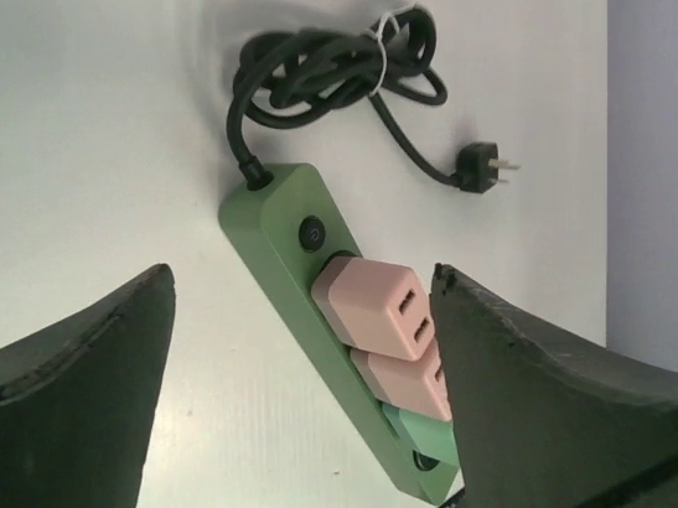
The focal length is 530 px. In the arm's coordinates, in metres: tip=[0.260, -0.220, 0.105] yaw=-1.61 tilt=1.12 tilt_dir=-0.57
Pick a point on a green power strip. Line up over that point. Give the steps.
Green power strip: pixel (263, 216)
Going straight down, the gripper lands at: (127, 257)
Gap right in the image: about 0.048 m
Gap up in the image: about 0.017 m
Image right, in the arm's axes = (cos(yaw), sin(yaw)) = (cos(-1.61), sin(-1.61)) = (-0.039, -0.999)
Image up, in the arm's axes = (-sin(yaw), cos(yaw)) = (0.999, -0.039)
Move = gap right * image right + gap up * image up = 0.048 * (-0.039, -0.999) + 0.017 * (0.999, -0.039) = (0.015, -0.049) m
New position = tip + move = (0.260, -0.220) + (0.015, -0.049) = (0.275, -0.269) m
Distance to move = sqrt(0.015^2 + (-0.049)^2) = 0.051 m
Already lined up (within 0.02 m)? 0.051 >= 0.02, so no
